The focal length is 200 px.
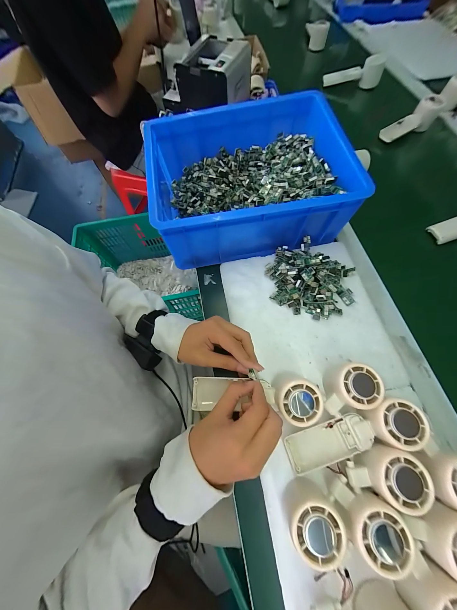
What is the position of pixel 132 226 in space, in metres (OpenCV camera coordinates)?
(-0.443, -0.364, 0.920)

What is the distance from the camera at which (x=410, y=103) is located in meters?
0.659

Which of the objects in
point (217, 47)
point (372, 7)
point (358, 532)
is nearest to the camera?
point (358, 532)

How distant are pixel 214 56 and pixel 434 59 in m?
0.988

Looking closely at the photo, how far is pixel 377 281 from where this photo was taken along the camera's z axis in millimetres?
372

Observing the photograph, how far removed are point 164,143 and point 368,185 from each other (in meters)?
0.387

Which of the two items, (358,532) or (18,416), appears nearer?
(18,416)

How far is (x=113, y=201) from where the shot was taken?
5.629 ft

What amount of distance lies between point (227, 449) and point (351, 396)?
0.167 m

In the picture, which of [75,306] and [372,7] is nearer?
[75,306]

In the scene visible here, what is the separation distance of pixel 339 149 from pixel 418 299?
22.59 inches

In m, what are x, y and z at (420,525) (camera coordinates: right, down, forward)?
(0.207, 0.237, 0.214)

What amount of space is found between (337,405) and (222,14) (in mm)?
1406

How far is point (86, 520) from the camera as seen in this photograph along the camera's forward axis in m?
0.204

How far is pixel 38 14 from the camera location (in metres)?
0.460

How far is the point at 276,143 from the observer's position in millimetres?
411

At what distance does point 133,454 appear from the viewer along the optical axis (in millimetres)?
273

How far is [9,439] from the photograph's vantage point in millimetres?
135

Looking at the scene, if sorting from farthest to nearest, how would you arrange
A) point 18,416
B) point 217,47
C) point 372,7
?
point 372,7 > point 217,47 > point 18,416

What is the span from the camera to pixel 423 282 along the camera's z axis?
23.56 inches

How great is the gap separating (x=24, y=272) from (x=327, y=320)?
15.37 inches

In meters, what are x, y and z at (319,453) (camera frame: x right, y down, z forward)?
(0.118, 0.192, 0.257)

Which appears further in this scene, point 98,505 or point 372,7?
point 372,7
